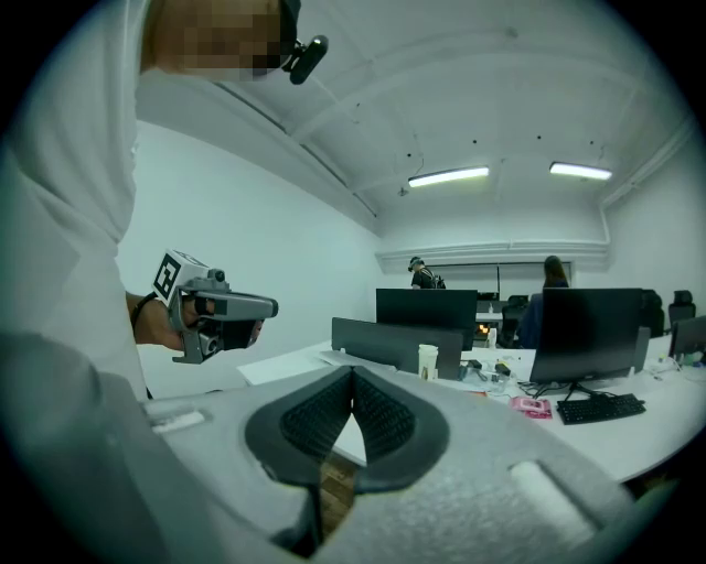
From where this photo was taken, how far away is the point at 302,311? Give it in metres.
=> 1.987 m
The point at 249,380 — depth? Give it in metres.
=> 0.649 m
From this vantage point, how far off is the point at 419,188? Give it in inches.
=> 130.3 in
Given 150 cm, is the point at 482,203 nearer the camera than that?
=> no
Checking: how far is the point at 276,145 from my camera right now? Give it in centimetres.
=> 175.5 cm
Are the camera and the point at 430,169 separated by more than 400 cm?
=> no
